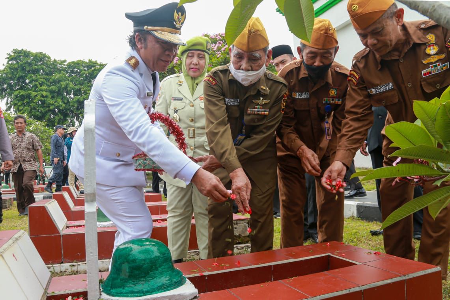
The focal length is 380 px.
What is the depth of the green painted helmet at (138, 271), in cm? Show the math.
Opposite edges: (102, 282), (185, 282)
Actual size ≈ 33.6 cm
Size in pixels = 185 − 102 = 83 px
Depth = focal length × actual size ÷ size in pixels = 380 × 33.6 ÷ 83 = 153.8 cm
